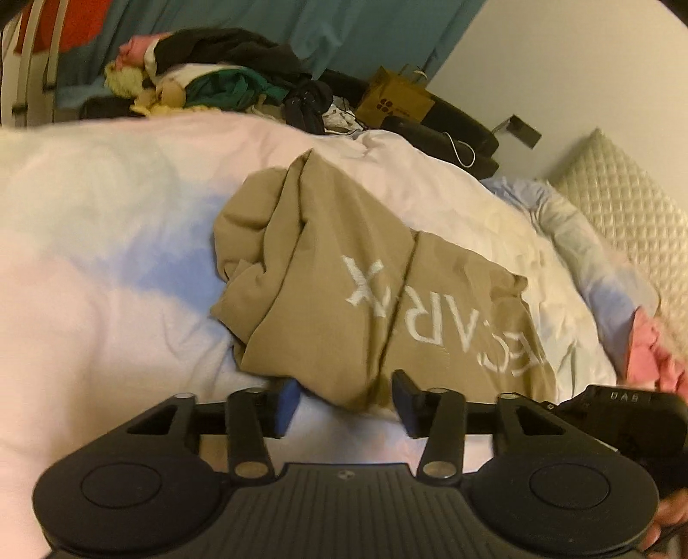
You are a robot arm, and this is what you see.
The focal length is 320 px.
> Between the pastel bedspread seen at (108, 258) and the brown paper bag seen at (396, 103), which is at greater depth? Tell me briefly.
The brown paper bag, by depth.
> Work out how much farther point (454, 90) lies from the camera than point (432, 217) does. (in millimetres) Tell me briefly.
Depth difference is 977 mm.
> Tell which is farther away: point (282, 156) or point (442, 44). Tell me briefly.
It's point (442, 44).
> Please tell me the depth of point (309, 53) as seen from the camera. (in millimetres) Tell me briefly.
Depth: 1080 mm.
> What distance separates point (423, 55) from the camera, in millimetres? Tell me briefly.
Roughly 1343 mm from the viewpoint.
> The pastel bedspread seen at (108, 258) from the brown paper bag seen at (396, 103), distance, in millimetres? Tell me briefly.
Somewhere around 1407 mm.
